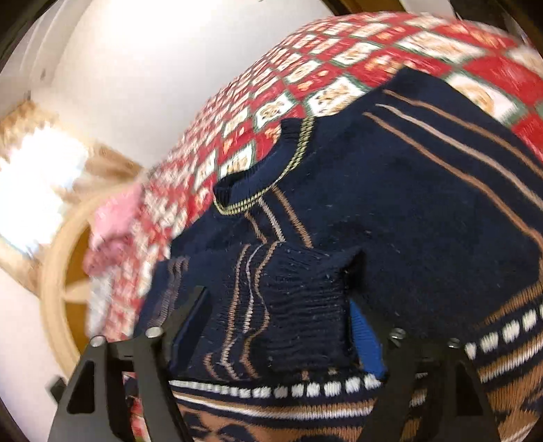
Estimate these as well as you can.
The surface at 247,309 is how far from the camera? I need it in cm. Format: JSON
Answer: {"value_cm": 14.4}
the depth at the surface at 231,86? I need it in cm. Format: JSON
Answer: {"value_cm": 96.5}
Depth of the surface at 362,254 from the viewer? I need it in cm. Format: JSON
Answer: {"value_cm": 11.6}
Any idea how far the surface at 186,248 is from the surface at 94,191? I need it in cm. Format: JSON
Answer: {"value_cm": 172.1}
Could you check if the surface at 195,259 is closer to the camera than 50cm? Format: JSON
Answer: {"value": true}
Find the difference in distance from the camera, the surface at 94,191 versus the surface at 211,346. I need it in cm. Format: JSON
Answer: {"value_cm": 115.7}
